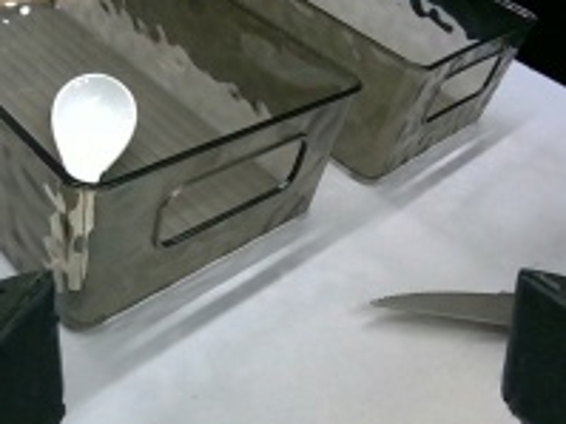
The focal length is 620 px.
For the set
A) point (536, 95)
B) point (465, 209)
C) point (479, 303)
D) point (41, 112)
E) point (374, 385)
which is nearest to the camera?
point (374, 385)

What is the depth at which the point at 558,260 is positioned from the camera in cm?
35.9

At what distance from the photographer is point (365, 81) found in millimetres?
338

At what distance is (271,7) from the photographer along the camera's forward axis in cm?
35.8

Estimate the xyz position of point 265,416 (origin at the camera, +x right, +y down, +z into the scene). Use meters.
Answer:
(-0.007, 0.079, 0.232)

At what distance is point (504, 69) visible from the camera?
42.7 centimetres

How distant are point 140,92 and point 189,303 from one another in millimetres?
163

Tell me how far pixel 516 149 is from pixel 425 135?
97mm

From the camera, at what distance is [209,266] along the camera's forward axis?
284mm

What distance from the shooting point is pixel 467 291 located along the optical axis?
12.56 inches

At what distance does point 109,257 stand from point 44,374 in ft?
0.443

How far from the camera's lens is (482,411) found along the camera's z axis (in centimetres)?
26.2

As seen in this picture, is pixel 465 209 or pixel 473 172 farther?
pixel 473 172

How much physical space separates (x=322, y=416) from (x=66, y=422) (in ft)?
0.319

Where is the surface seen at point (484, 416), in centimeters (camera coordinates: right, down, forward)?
(8.5, 8.7, 26.1)

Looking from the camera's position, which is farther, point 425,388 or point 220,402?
point 425,388

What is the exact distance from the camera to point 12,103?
33.3 centimetres

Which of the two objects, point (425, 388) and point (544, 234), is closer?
point (425, 388)

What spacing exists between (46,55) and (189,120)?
0.331 feet

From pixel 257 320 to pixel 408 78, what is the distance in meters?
0.147

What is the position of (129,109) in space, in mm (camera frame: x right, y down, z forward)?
(-81, -53, 322)

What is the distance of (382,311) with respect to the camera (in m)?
0.291

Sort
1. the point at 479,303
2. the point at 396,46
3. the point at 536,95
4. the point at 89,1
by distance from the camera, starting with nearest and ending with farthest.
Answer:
the point at 479,303 < the point at 89,1 < the point at 396,46 < the point at 536,95
